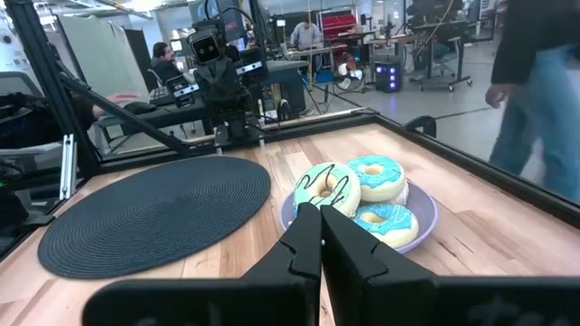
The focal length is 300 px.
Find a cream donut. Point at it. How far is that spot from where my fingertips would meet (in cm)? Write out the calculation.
Where the fingertips would meet: pixel (319, 216), depth ~ 10.9 cm
Cream donut: pixel (329, 185), depth ~ 35.4 cm
Forward = object depth - fingertip depth = 35.4 - 10.9 = 24.5 cm
Right of the fingertips ~ 3.6 cm
Down from the fingertips ~ 0.4 cm
Total distance = sqrt(forward**2 + right**2 + down**2) = sqrt(24.5**2 + 3.6**2 + 0.4**2) = 24.8 cm
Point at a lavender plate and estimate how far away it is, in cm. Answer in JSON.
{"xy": [421, 205], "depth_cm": 37.7}
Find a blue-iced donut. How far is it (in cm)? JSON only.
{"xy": [379, 171], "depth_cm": 38.1}
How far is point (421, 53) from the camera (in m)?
3.43
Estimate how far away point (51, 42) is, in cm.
60.4
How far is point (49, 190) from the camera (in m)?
0.67
